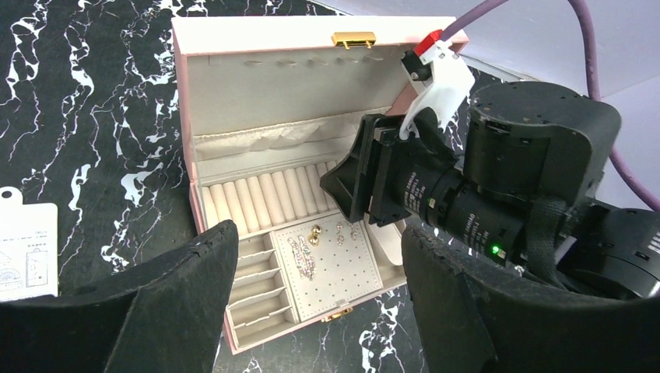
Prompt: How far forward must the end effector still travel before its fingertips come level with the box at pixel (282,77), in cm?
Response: approx. 15.7cm

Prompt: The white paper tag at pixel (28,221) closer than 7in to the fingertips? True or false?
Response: false

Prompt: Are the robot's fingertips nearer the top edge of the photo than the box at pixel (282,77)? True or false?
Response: false

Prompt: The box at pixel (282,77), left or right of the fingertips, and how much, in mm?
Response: 30mm to the left

